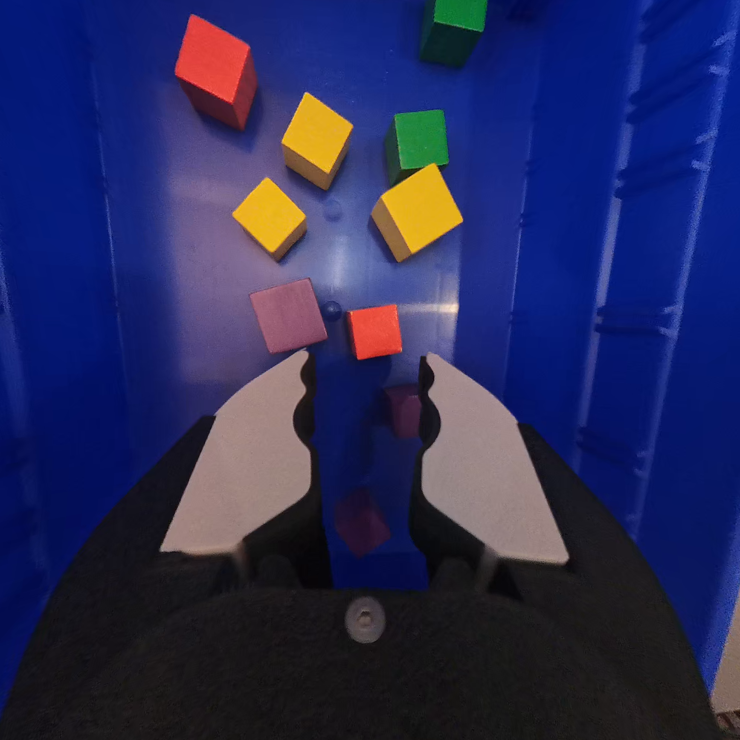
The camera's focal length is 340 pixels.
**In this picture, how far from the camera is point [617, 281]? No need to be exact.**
approx. 12 cm

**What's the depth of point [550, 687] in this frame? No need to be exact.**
approx. 4 cm

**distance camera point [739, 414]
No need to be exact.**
approx. 9 cm

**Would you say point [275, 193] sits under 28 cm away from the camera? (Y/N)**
Y

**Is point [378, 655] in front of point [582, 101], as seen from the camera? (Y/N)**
Y

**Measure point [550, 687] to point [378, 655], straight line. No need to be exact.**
approx. 2 cm

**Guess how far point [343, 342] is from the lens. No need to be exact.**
approx. 17 cm

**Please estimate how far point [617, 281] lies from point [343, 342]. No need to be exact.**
approx. 11 cm

